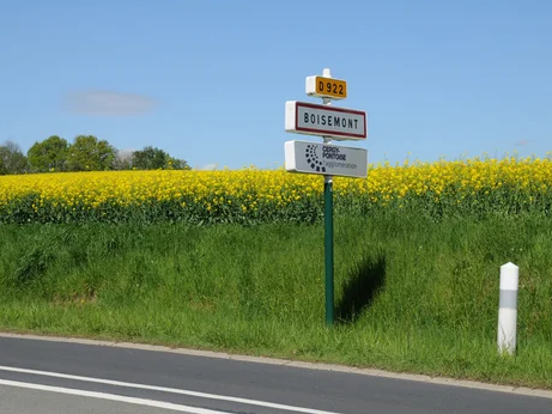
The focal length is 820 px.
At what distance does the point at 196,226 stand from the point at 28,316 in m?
5.97

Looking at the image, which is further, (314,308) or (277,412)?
(314,308)

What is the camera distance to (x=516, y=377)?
27.0 feet

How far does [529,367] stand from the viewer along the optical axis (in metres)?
8.44

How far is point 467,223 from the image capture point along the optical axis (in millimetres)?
14651

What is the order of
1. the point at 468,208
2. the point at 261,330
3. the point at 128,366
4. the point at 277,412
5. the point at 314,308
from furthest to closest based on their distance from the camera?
1. the point at 468,208
2. the point at 314,308
3. the point at 261,330
4. the point at 128,366
5. the point at 277,412

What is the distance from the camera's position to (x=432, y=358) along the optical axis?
9027 mm

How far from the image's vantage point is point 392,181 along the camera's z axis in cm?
1744

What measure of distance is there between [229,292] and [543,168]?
6.75 meters

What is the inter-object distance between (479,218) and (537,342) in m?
5.77

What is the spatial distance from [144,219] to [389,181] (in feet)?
21.1

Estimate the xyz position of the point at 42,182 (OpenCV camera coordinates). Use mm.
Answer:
(-7155, -752, 25090)

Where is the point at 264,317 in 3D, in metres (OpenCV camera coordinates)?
(-0.19, 1.75, 13.02)

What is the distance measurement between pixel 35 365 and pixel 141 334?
238 cm

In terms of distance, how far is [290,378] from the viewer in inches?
333

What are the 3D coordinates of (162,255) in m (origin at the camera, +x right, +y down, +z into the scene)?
(-2.35, 1.00, 16.92)

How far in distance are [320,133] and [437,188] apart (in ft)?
20.3

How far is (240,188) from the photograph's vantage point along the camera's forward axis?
1896cm

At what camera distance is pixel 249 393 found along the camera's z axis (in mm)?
7691

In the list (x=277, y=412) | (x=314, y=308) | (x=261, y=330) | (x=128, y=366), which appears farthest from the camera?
(x=314, y=308)

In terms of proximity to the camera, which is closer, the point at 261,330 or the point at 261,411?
the point at 261,411

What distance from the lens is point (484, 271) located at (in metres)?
12.5
